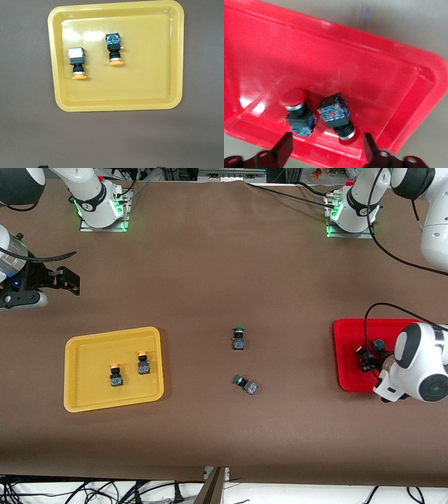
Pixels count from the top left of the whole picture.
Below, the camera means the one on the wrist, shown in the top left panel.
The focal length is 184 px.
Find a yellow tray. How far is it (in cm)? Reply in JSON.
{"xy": [56, 60], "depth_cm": 47.5}
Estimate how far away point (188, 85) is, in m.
0.496
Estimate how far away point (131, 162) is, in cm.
54.6
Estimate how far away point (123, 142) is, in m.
0.535
